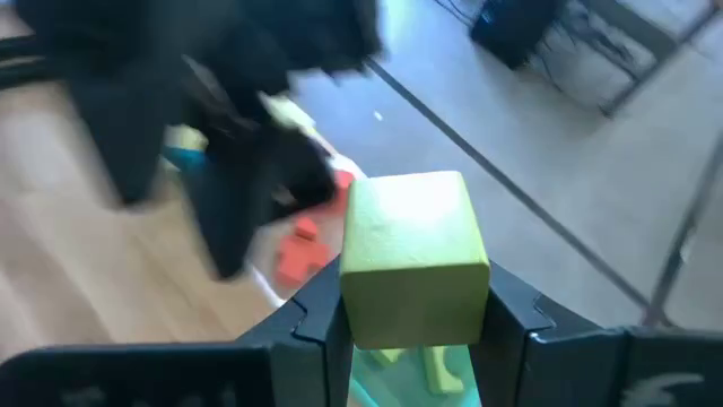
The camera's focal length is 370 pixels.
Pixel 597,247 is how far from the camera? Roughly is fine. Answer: 1.86 m
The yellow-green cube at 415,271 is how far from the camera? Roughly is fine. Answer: 0.08 m
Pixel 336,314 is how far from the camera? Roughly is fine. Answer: 0.07 m
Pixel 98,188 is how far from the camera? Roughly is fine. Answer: 0.45 m
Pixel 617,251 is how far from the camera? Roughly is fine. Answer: 1.89 m
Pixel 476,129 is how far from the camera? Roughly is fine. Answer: 2.14 m
